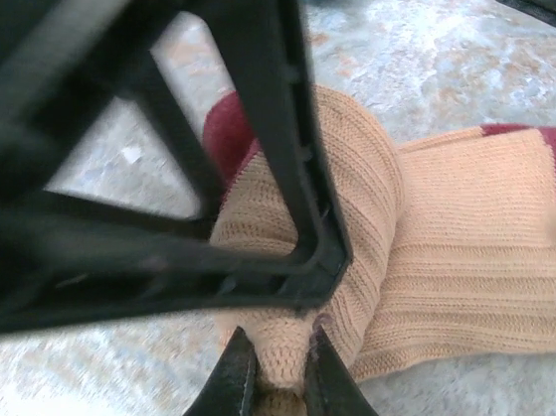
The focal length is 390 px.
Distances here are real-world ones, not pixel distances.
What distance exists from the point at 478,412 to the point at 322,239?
0.075 meters

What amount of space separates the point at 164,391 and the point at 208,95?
5.31 inches

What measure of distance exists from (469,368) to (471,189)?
6.2 cm

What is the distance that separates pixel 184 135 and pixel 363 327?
0.220 ft

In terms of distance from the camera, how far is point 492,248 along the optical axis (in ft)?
0.420

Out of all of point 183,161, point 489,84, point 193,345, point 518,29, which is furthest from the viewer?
point 518,29

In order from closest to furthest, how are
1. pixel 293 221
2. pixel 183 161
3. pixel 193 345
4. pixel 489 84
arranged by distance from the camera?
1. pixel 293 221
2. pixel 183 161
3. pixel 193 345
4. pixel 489 84

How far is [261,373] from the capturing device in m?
0.076

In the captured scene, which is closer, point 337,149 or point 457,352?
point 337,149

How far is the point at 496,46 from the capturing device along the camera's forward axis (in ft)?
0.666

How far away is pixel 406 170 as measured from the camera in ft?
0.485

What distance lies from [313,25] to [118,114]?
12.2 cm

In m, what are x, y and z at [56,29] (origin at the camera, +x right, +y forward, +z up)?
(-0.018, 0.030, 0.014)

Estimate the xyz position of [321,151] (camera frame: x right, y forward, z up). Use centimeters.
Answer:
(0.8, 7.0, 1.0)

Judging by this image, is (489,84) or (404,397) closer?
(404,397)

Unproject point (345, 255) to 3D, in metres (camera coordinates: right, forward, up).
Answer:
(0.015, 0.088, -0.011)

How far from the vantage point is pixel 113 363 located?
0.399 ft

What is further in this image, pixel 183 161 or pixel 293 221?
pixel 183 161

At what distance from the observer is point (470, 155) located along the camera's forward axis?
0.497 ft

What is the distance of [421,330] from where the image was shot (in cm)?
11.6

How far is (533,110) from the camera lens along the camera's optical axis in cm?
17.5

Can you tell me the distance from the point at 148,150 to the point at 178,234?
0.085 m

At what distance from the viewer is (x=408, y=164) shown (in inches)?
5.97
